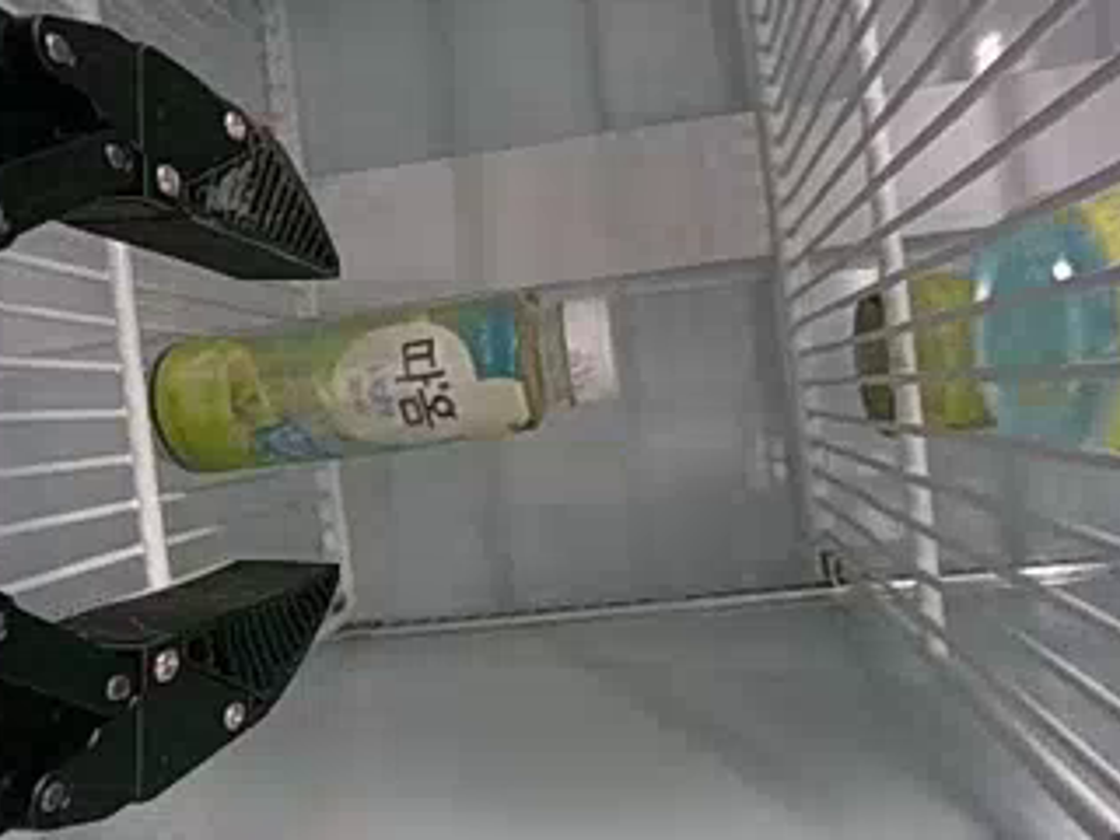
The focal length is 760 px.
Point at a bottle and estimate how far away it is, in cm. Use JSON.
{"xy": [432, 376], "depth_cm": 27.9}
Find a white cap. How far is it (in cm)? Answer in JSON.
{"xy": [586, 313], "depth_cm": 28.4}
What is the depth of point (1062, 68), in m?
0.42
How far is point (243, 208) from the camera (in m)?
0.15
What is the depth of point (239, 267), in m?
0.17
